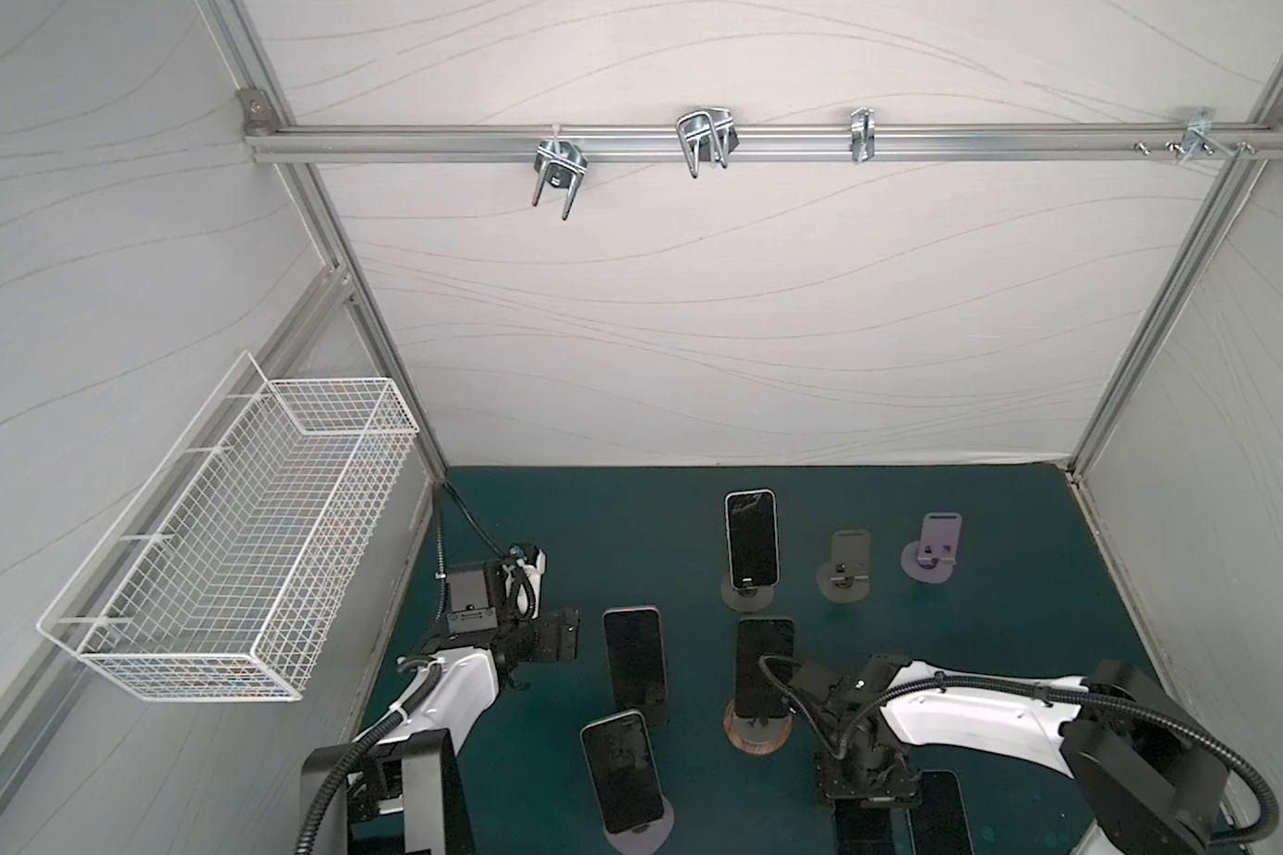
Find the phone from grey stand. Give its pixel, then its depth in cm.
(936, 812), 83.8 cm
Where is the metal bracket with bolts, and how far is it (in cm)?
(1199, 128), 78.7 cm
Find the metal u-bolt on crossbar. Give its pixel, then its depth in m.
(705, 135), 0.791 m
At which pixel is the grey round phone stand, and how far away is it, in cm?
(843, 577), 103.9 cm
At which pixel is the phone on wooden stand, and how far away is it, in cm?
(765, 655), 79.6 cm
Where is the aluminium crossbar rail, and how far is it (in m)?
(1276, 144), 0.807 m
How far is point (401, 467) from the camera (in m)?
0.79
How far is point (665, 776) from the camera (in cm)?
91.0
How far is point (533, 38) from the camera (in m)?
0.76
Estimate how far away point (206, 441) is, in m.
0.71
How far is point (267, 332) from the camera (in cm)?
83.1
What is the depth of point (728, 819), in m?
0.85
